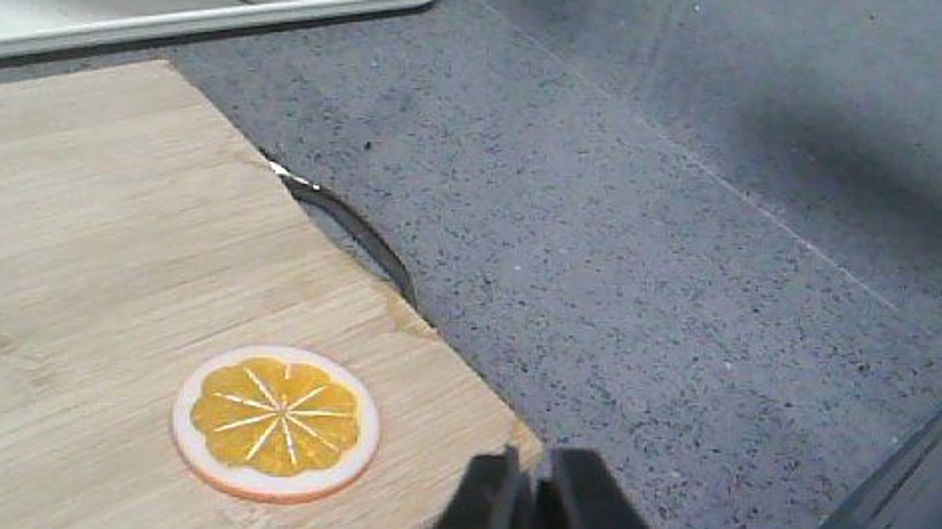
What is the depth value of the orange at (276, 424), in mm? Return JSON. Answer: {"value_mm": 285}
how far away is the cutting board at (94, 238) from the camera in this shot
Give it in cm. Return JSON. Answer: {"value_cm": 32.4}
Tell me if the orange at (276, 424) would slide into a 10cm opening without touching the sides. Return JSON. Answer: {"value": true}
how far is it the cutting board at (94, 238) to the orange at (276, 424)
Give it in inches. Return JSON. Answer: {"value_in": 3.8}
